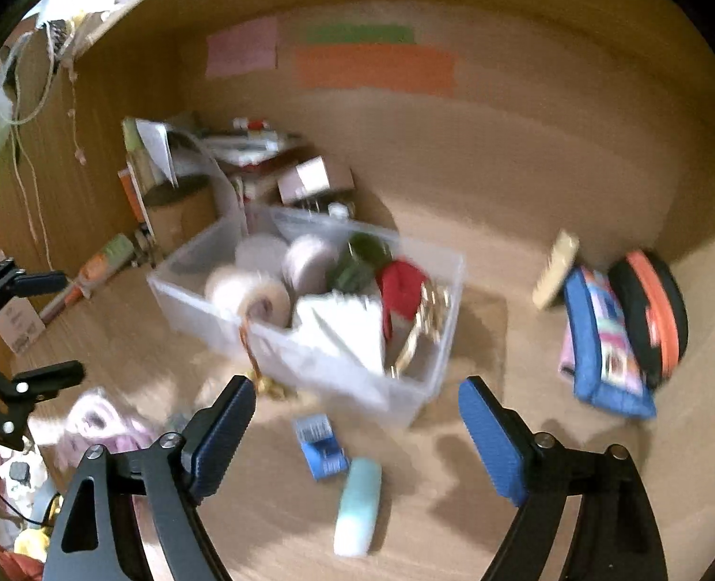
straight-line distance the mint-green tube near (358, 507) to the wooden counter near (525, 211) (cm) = 35.2
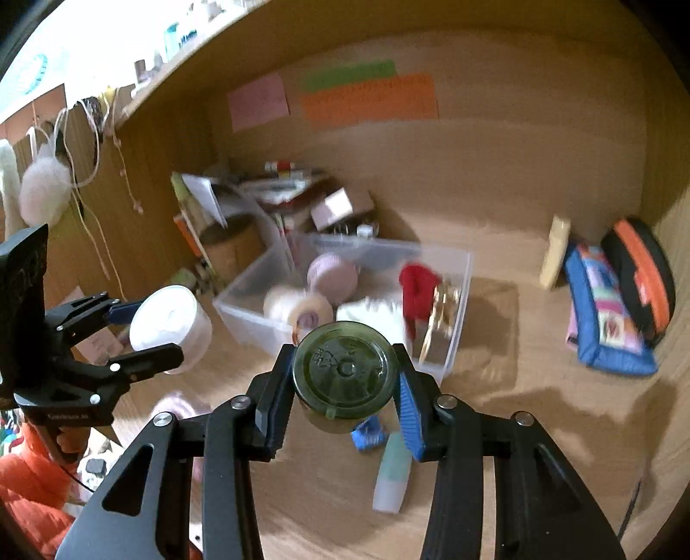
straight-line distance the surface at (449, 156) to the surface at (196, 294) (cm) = 48.4
